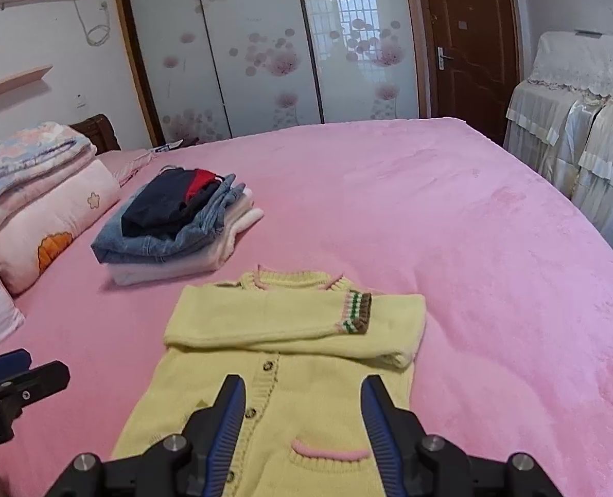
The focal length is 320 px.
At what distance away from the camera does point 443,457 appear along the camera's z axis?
0.061 metres

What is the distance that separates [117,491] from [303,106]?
2.357 metres

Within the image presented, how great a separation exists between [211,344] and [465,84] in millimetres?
2994

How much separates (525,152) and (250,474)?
6.594ft

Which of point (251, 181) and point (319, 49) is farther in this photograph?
point (319, 49)

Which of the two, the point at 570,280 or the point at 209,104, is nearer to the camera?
the point at 570,280

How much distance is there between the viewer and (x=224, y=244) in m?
0.580

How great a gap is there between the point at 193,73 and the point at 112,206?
1.555 metres

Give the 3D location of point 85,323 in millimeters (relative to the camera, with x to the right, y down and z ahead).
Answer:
(-417, 123, 474)

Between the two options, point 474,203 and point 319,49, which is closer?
point 474,203

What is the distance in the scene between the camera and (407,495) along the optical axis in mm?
54

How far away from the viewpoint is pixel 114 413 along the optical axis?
0.999 ft

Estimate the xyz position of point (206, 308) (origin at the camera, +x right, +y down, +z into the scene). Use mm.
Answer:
(-147, 84, 436)

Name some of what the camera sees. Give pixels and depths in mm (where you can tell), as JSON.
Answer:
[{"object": "brown door", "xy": [467, 34]}, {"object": "floral sliding wardrobe", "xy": [261, 44], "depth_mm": 1897}]

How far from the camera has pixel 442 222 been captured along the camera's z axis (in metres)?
0.565

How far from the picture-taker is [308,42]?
1.854 meters

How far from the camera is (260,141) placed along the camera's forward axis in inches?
56.15

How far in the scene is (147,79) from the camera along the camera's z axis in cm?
210.9
